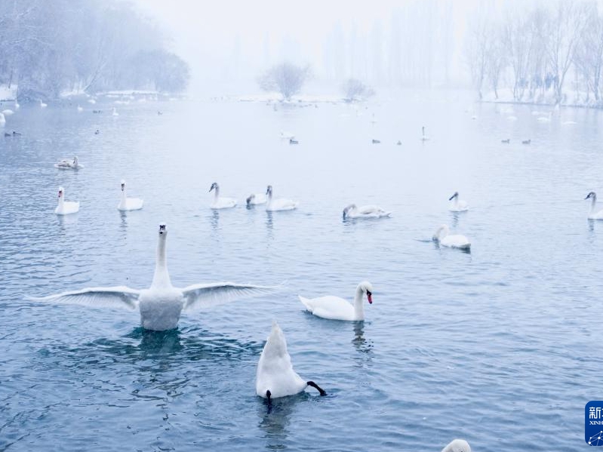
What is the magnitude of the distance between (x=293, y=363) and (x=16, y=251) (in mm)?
11934

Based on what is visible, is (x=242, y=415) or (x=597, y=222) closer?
(x=242, y=415)

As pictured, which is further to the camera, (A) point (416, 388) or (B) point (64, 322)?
(B) point (64, 322)

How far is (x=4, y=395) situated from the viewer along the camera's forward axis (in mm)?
13633

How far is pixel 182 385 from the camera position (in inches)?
558

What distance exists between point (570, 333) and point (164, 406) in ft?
28.5

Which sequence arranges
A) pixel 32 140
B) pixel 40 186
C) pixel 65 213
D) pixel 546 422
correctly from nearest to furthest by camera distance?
pixel 546 422
pixel 65 213
pixel 40 186
pixel 32 140

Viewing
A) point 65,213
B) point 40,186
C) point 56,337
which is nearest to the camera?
point 56,337

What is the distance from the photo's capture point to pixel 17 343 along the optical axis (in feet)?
52.5

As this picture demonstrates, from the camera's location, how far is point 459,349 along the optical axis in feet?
52.1

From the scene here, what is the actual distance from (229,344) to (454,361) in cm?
445

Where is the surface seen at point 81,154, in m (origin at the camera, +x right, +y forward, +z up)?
(-13.75, 50.45, 4.49)

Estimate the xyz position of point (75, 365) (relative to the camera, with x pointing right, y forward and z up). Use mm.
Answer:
(-4186, 14892, -2582)

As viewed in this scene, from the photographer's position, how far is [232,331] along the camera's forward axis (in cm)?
1703

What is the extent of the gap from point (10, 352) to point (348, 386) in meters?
6.61

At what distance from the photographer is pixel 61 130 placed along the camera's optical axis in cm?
6617

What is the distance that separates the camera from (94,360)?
15.2m

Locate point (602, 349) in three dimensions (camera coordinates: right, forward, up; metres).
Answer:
(5.93, 15.98, -2.44)

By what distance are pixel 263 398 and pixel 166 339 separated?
3.77 metres

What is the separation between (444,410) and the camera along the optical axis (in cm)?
1313

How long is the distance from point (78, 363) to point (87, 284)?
18.4ft

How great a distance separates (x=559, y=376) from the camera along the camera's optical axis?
47.9ft

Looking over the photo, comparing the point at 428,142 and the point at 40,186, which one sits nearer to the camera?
the point at 40,186
